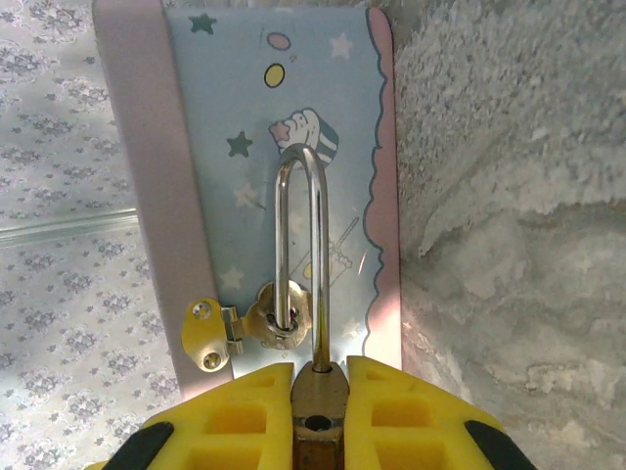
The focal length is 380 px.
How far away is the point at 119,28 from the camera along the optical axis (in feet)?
0.283

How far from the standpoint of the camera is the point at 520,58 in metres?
0.071

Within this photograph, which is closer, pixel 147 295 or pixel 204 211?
pixel 204 211

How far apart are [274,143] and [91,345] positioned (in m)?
0.730

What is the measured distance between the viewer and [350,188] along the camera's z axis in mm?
116

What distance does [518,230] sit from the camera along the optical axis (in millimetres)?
79

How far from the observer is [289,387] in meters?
0.079

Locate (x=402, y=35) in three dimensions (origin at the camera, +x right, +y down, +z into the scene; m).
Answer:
(0.024, -0.054, 0.103)

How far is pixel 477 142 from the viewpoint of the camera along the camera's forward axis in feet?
0.278

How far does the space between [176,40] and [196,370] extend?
0.287 feet

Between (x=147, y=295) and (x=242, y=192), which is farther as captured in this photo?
(x=147, y=295)

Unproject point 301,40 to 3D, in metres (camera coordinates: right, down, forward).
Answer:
(-0.003, -0.051, 0.099)

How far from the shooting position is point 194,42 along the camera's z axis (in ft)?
0.303

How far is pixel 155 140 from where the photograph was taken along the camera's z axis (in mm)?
94

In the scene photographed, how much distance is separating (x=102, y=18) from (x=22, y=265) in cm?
80.5

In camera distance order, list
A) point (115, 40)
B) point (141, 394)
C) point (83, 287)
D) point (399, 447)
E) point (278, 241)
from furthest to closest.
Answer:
point (83, 287), point (141, 394), point (278, 241), point (115, 40), point (399, 447)

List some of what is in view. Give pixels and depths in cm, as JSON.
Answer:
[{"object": "padlock", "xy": [318, 421], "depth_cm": 7.3}, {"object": "tin", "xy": [293, 117], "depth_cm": 10.4}, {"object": "hasp", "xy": [274, 323], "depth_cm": 10.8}]
